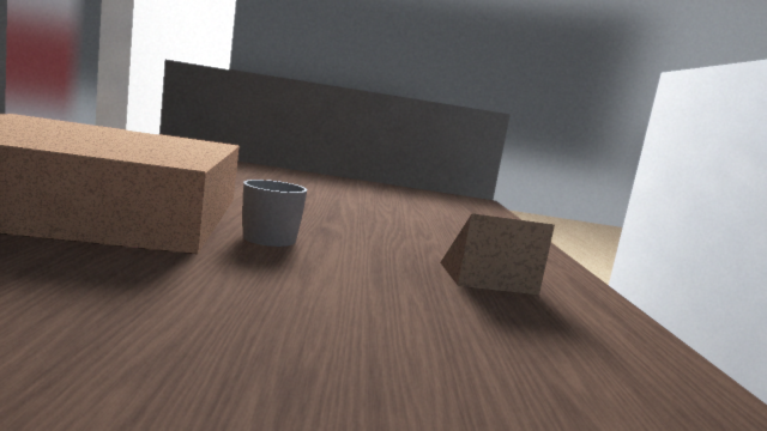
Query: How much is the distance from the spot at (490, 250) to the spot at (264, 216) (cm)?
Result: around 17.0 cm
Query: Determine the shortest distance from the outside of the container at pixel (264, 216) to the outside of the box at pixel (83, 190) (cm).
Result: around 2.0 cm
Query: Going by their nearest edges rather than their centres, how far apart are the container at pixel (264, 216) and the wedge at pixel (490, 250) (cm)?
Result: around 11.8 cm
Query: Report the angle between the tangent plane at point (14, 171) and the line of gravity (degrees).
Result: around 0 deg
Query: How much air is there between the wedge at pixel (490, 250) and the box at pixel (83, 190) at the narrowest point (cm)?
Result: around 18.3 cm
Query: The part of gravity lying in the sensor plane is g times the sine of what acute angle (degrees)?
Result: around 79 deg
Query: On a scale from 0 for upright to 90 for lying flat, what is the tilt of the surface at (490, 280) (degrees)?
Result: around 0 deg
